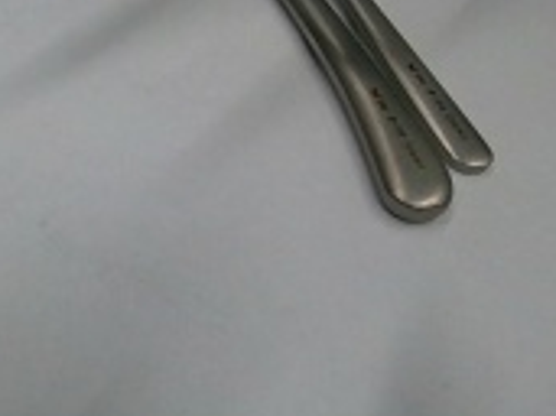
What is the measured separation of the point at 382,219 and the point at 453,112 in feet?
0.15

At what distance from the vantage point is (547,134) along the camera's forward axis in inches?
8.08

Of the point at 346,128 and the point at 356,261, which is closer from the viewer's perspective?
the point at 356,261

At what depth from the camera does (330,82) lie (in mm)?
200

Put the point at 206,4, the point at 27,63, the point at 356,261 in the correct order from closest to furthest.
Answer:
1. the point at 356,261
2. the point at 27,63
3. the point at 206,4

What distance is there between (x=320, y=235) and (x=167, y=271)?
0.04 meters

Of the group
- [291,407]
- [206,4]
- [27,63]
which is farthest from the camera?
[206,4]

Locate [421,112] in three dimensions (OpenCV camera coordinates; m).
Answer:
(0.038, -0.026, 0.197)

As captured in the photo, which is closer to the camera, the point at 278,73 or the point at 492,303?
the point at 492,303

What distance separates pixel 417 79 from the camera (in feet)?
0.67

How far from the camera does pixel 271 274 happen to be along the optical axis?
0.503 feet

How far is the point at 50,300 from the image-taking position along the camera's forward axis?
5.40 inches

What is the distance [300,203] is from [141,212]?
0.124ft

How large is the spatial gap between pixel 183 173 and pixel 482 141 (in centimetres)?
8.1

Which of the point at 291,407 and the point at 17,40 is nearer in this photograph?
the point at 291,407

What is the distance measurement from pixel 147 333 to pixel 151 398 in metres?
0.01

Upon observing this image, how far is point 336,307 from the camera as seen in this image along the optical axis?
5.96 inches

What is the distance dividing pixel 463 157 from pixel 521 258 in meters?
0.03

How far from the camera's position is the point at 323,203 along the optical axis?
0.17m

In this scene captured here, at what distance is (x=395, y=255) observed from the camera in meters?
0.16

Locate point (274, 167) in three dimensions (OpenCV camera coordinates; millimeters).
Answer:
(-1, -10, 175)

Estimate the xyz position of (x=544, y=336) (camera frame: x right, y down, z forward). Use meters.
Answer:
(0.057, 0.028, 0.158)

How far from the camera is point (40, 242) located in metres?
0.15
